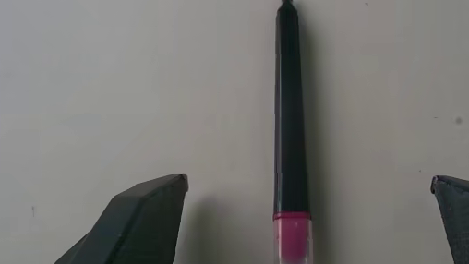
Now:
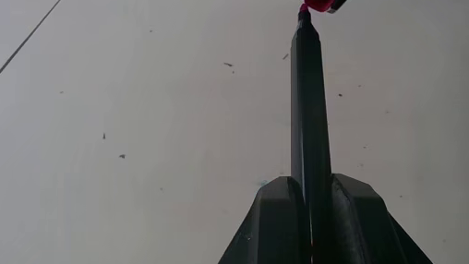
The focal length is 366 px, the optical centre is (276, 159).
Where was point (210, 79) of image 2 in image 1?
out of view
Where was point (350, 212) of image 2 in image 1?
on the gripper
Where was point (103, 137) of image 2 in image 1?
out of view
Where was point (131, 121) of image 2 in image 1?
out of view
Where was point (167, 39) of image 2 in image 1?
out of view
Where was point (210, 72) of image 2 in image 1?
out of view
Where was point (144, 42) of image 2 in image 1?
out of view
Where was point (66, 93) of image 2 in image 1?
out of view
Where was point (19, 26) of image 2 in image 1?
out of view
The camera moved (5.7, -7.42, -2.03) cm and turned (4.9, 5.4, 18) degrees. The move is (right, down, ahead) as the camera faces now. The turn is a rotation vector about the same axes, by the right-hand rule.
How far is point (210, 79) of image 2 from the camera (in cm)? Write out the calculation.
Same point in image 1: out of view, so can't triangulate
Depth by eye ≈ 20.3 cm
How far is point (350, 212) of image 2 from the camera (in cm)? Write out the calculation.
Same point in image 1: it moves with the camera, so can't triangulate
Depth by eye ≈ 7.3 cm
